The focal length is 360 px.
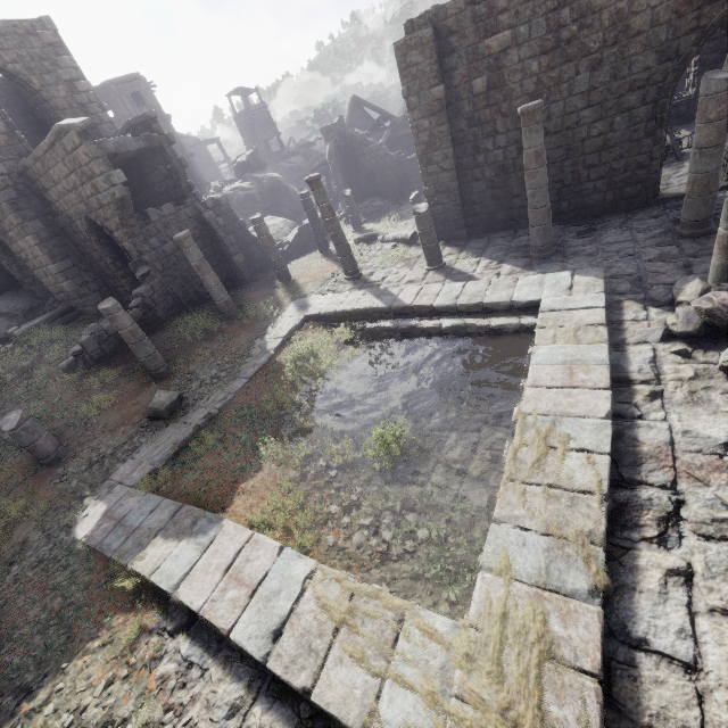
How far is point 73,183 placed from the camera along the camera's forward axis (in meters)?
12.9

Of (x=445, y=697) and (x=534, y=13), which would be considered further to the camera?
(x=534, y=13)

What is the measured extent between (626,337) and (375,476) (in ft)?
18.0

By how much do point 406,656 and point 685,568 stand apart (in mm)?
3175

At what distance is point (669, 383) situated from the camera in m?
5.85

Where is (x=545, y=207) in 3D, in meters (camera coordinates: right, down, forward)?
(5.03, -4.34, 10.09)

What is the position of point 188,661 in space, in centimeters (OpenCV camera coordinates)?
(-234, 396, 484)

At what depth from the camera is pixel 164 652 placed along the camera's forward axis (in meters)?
5.05

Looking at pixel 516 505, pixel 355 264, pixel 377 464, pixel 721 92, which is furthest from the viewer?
pixel 355 264

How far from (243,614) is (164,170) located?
16329mm

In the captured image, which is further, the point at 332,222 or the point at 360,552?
the point at 332,222

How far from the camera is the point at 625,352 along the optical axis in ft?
22.1

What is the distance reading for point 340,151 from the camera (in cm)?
2394

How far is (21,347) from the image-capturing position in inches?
600

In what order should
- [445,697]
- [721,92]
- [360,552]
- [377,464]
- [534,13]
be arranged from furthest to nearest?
[534,13] > [721,92] > [377,464] > [360,552] > [445,697]

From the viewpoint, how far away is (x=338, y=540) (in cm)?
573

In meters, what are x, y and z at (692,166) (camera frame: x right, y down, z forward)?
(7.56, -4.55, 8.39)

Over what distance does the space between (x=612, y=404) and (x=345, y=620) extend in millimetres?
5118

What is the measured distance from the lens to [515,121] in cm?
1155

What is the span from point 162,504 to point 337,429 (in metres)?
3.76

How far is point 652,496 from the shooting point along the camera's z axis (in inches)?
182

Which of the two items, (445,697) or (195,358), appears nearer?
(445,697)

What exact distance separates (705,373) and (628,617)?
13.6 feet
